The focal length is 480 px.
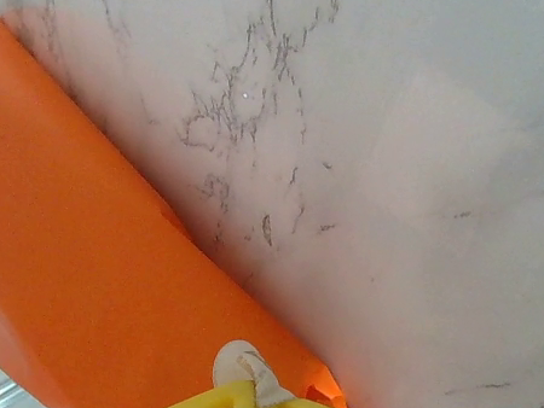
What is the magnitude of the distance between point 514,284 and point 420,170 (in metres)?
0.038

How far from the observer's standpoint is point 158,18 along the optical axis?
19.3 cm

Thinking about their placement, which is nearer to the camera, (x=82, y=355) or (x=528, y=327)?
(x=528, y=327)

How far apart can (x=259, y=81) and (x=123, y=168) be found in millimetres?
97

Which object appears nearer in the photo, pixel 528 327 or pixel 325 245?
pixel 528 327

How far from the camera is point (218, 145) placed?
0.197 m

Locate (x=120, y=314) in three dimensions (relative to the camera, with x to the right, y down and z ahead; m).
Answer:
(-0.065, 0.047, 0.198)

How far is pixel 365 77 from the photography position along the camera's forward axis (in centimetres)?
13.2

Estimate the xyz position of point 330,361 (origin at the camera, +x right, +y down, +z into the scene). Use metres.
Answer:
(0.024, 0.066, 0.198)

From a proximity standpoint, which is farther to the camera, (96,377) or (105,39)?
(105,39)

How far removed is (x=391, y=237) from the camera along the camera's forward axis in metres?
0.147

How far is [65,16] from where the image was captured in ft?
0.840

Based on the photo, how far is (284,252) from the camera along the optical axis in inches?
7.57

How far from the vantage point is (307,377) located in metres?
0.189

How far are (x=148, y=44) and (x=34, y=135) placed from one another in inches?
3.36

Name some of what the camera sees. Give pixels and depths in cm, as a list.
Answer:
- thin orange paper (84,281): 20.8 cm

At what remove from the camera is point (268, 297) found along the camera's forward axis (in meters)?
0.215

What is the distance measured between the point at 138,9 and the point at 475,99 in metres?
0.149
